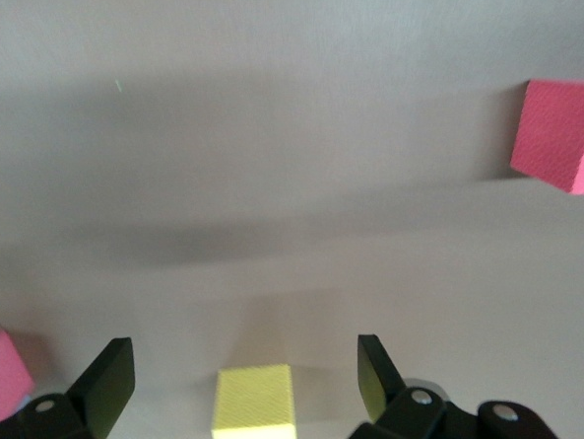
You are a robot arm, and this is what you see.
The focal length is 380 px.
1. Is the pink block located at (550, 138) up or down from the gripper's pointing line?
up
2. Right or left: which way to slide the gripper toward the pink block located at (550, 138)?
right
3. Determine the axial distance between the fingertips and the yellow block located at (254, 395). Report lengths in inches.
4.9
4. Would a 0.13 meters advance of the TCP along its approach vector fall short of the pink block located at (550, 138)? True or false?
false
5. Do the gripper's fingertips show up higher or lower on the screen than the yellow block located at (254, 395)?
higher
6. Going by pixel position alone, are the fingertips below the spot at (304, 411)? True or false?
false
